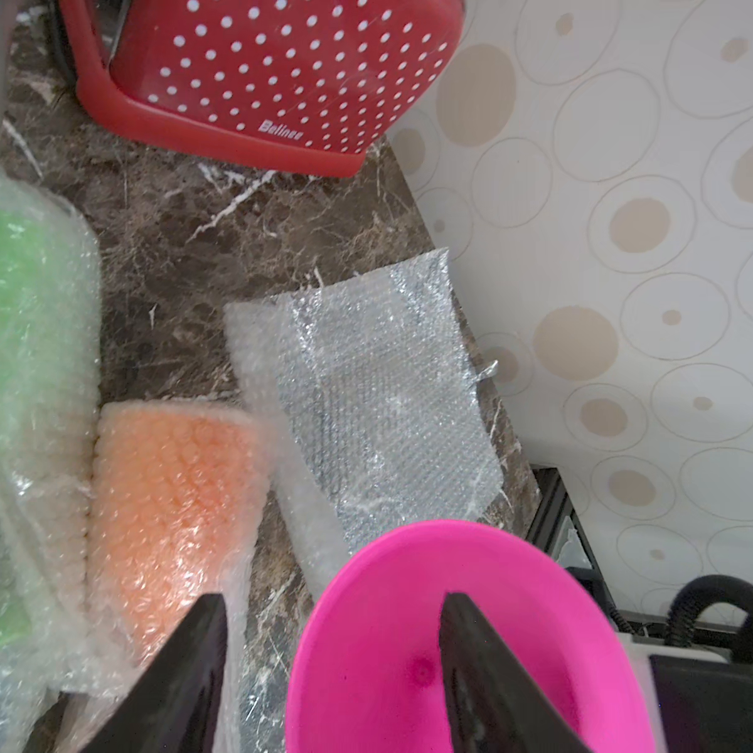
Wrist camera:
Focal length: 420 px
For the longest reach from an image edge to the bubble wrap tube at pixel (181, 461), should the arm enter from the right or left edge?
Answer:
Right
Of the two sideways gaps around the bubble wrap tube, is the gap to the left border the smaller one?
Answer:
Yes
